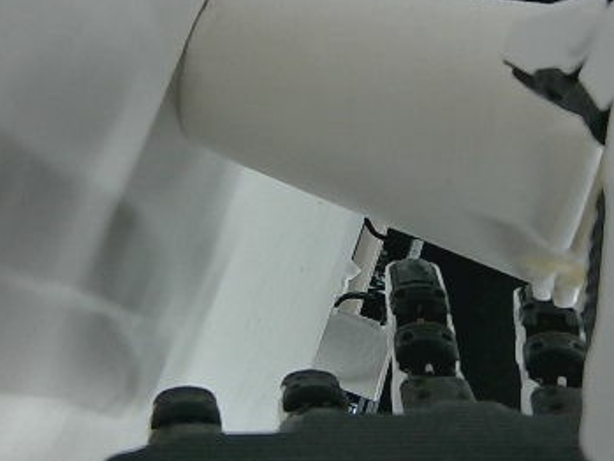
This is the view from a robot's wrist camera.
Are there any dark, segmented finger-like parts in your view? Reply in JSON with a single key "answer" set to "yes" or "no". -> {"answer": "yes"}
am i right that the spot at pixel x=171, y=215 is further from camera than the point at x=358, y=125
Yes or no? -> yes
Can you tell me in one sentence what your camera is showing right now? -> Dark, jointed robotic fingers rise from the bottom of the view beneath a large, smooth, off-white rounded object, with pale surfaces and some dark gaps around them.
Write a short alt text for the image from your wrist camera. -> Close-up of dark segmented robot fingers below a large off-white rounded object.
